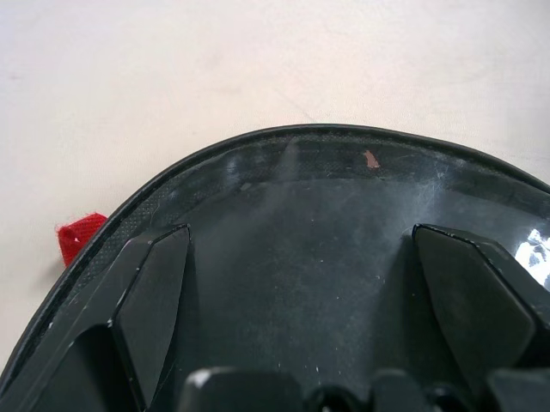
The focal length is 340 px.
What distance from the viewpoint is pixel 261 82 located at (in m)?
0.17

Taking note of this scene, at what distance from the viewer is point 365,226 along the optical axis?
0.11 m

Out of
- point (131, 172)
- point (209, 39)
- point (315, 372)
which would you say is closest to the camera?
point (315, 372)

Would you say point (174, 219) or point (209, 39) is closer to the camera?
point (174, 219)

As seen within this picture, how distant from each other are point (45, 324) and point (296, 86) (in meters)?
0.14

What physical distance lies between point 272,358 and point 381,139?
0.08 m

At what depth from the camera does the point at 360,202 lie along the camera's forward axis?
11.3 cm

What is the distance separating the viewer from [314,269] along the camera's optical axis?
10.1cm

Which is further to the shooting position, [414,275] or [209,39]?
[209,39]

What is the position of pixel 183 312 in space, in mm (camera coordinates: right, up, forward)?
(-25, -29, 93)

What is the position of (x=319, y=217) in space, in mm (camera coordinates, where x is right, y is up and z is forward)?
(14, -3, 110)

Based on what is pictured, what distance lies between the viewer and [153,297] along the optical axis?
72 millimetres

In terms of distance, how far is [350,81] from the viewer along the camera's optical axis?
0.16 metres

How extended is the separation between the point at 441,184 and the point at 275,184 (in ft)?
0.19

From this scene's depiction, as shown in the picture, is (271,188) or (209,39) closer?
(271,188)

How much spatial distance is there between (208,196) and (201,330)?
43 mm

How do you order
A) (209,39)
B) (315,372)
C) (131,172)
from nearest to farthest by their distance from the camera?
(315,372)
(131,172)
(209,39)

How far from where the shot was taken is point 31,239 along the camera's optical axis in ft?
0.37

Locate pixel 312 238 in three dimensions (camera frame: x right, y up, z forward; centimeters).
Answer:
(1.2, -1.0, 10.6)

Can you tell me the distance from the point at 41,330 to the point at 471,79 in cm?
19.5

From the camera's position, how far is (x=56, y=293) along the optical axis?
86 millimetres

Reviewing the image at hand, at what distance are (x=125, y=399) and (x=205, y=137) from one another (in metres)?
0.11

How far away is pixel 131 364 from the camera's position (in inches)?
2.41
